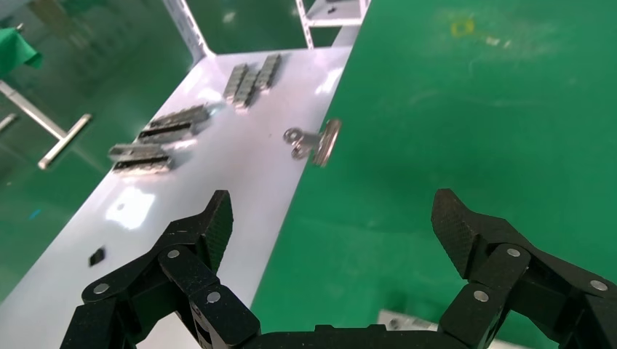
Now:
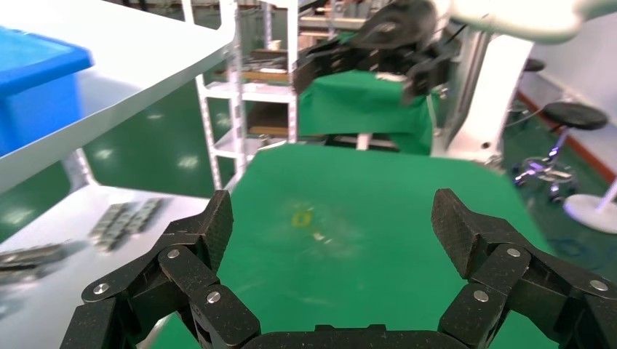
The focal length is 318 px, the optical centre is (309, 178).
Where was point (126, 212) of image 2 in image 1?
[250, 71]
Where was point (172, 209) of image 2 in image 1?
[292, 62]
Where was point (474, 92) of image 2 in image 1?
out of view
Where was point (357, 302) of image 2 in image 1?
[573, 98]
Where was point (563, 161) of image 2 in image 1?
out of view
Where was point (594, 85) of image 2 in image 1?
out of view
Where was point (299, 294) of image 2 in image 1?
[486, 99]
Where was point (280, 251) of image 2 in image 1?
[445, 62]
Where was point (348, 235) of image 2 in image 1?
[534, 32]
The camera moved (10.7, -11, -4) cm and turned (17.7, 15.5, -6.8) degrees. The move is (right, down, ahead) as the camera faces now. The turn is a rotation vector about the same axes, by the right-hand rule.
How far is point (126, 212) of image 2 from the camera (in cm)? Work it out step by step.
In image 1: (250, 71)
Lens distortion: small
Corrected for the turn = (250, 71) rotated by (-17.7, -15.5, 6.8) degrees = (168, 157)
Disparity in y = 157 - 212 = -55 px
Pixels from centre = 157 - 178 = -21 px
Depth = (focal length * move down - pixels from centre * move ahead) / disparity = (318 * (-11) - (-21) * (-4)) / (-55) = (-3498 - 84) / (-55) = -3582 / (-55) = 65.1 cm
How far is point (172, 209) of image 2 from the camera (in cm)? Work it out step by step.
In image 1: (292, 62)
Lens distortion: small
Corrected for the turn = (292, 62) rotated by (-17.7, -15.5, 6.8) degrees = (214, 156)
Disparity in y = 156 - 209 = -53 px
Pixels from centre = 156 - 178 = -22 px
Depth = (focal length * move down - pixels from centre * move ahead) / disparity = (318 * (-11) - (-22) * (-4)) / (-53) = (-3498 - 88) / (-53) = -3586 / (-53) = 67.7 cm
